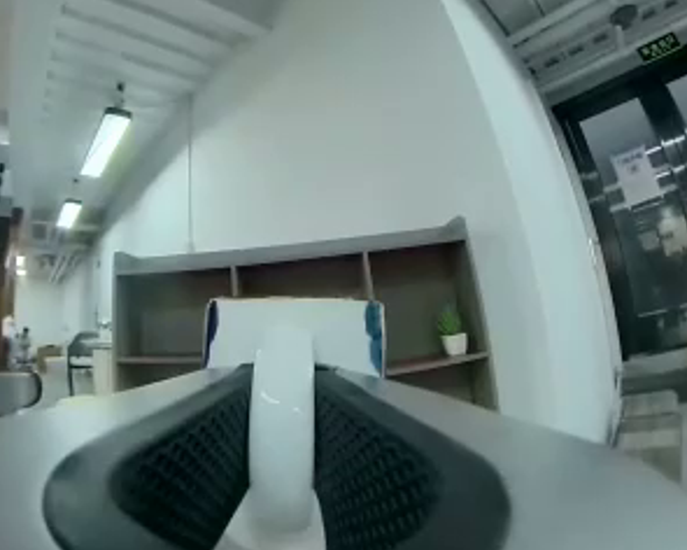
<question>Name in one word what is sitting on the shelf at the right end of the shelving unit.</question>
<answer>Plant</answer>
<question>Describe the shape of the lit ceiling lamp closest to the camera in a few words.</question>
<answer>Long and rectangular</answer>
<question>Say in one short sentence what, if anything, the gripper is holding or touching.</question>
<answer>The gripper appears to have a white, box-like object with blue edges at its tip.</answer>
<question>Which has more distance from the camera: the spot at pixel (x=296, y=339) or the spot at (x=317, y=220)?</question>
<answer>the spot at (x=317, y=220)</answer>
